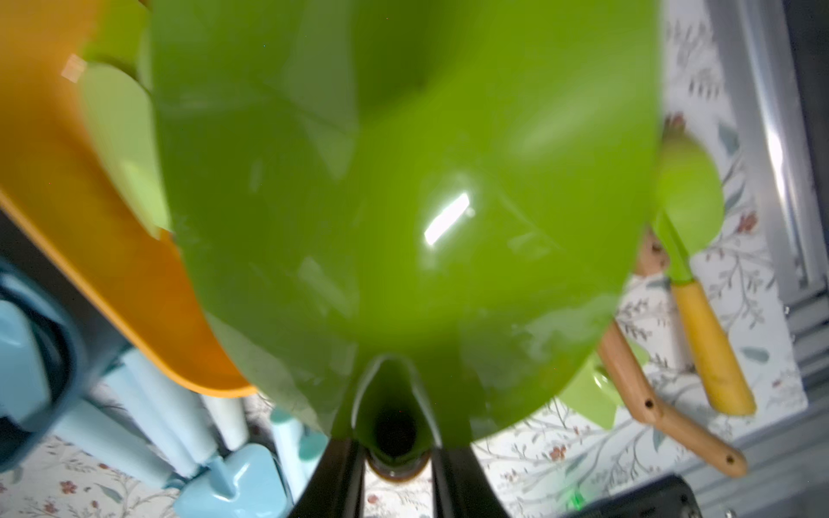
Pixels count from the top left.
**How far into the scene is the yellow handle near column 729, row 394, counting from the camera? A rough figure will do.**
About 22 cm from the camera.

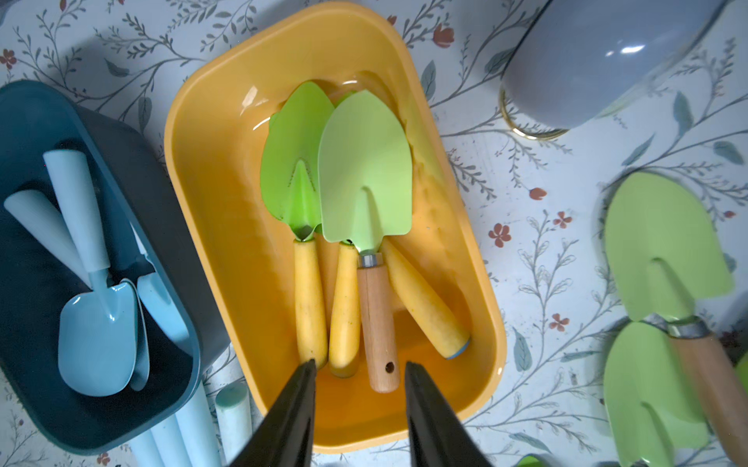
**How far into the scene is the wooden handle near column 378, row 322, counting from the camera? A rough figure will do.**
About 18 cm from the camera.

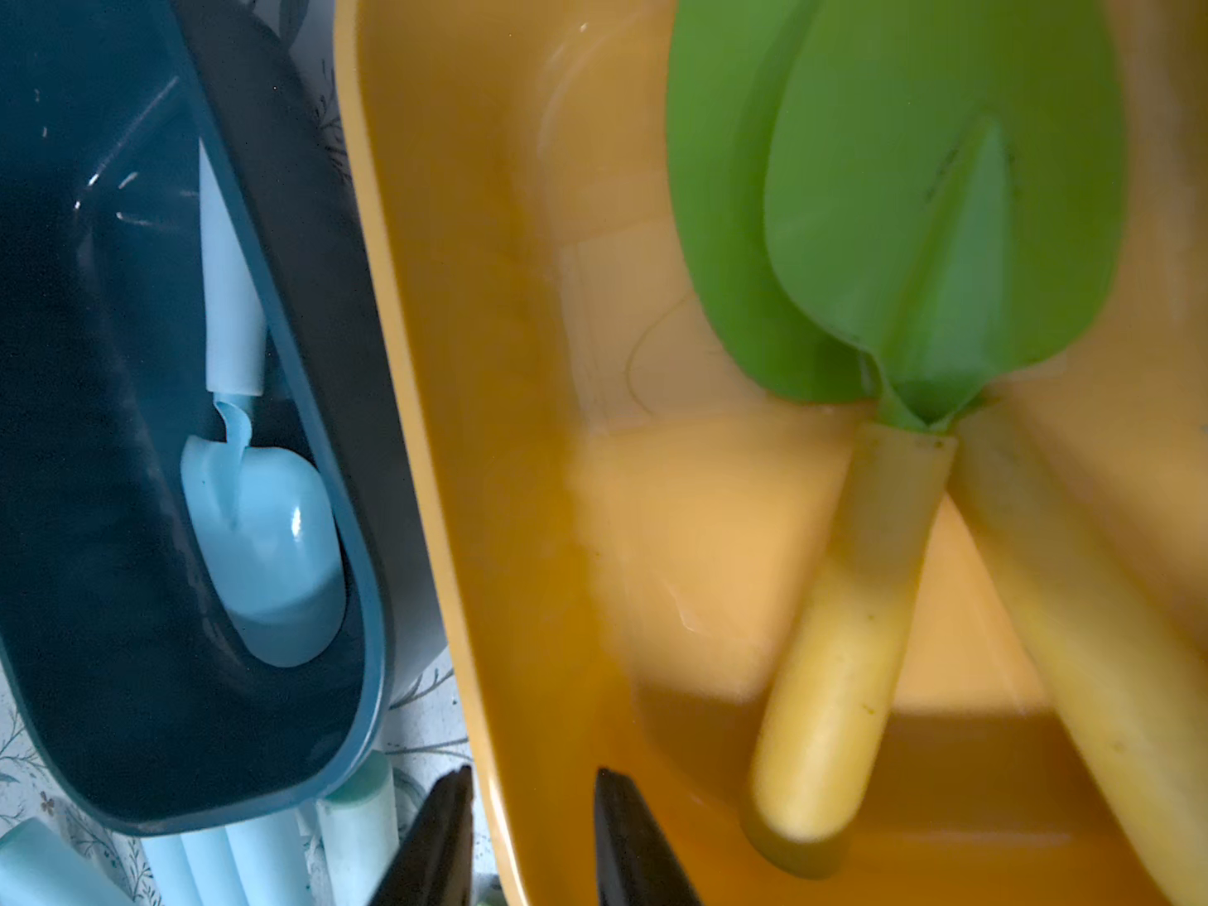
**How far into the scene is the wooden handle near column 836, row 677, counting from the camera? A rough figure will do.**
About 12 cm from the camera.

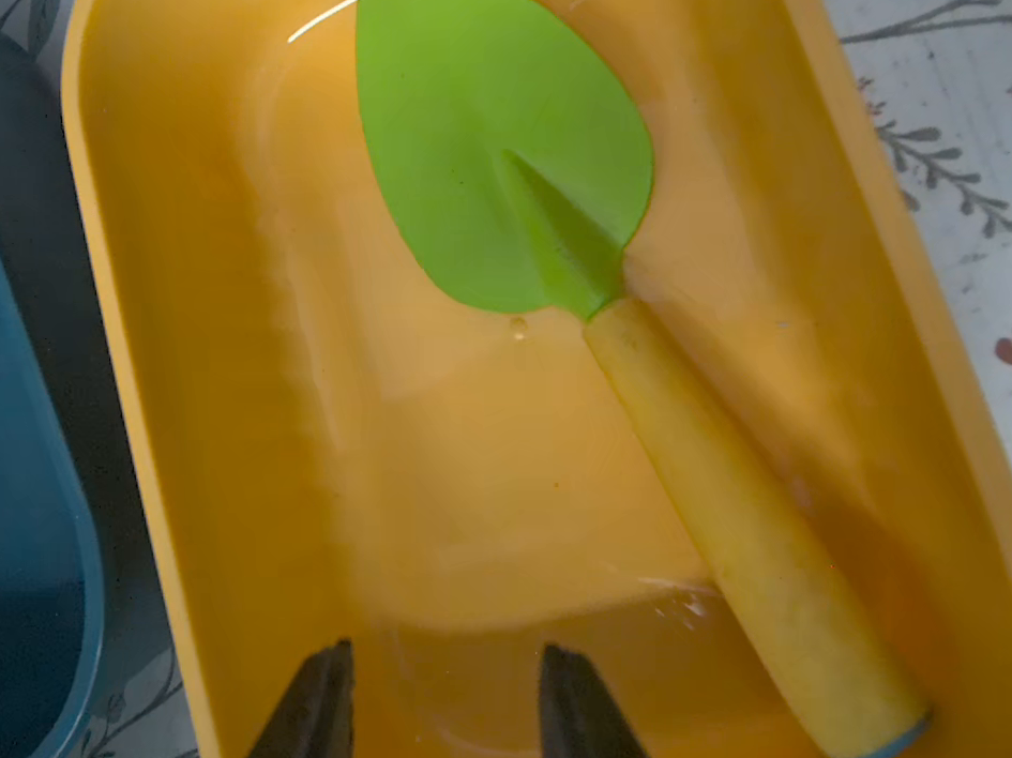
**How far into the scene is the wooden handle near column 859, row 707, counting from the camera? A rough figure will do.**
About 14 cm from the camera.

